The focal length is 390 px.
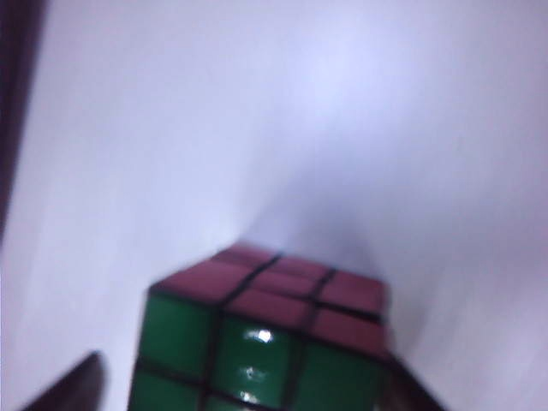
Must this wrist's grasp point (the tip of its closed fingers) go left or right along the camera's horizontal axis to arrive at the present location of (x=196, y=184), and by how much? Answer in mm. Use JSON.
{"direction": "left", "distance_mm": 23}

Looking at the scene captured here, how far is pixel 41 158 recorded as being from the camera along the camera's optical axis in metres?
0.165

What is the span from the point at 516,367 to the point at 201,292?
0.108m

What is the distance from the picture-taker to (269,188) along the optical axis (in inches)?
5.61

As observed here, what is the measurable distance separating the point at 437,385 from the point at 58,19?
0.652 feet

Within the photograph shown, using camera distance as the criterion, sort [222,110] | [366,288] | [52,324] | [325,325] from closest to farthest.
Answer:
[325,325] → [366,288] → [222,110] → [52,324]

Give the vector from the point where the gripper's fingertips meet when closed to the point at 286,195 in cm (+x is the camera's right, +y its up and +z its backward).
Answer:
(1.2, 4.0, -4.5)

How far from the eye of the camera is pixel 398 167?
0.131m

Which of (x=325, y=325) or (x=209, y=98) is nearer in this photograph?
(x=325, y=325)

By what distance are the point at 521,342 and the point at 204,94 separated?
138mm

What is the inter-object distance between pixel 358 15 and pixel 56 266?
15.6 cm

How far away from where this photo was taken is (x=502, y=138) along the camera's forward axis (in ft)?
0.401

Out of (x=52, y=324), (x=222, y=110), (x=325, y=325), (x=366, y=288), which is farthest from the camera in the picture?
(x=52, y=324)

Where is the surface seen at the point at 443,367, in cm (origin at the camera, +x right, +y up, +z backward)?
(5.6, -5.6, -13.3)

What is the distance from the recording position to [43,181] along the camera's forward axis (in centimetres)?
16.6

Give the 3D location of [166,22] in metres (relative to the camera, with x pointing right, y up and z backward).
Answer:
(-0.042, 0.067, -0.145)

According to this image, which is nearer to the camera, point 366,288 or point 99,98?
point 366,288

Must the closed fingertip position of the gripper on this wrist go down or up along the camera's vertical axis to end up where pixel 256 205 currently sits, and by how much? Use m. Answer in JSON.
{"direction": "up", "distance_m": 0.037}

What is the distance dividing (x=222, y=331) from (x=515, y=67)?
0.376ft

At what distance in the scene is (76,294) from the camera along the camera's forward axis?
16.8 cm

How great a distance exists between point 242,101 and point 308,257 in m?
0.062

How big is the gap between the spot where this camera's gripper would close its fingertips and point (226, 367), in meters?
0.011

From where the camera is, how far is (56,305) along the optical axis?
17.1 cm

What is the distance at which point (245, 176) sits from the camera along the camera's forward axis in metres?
0.144

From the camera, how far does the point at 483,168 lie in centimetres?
12.5

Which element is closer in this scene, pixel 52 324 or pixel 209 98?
pixel 209 98

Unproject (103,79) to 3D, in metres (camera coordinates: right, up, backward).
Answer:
(-0.069, 0.049, -0.154)
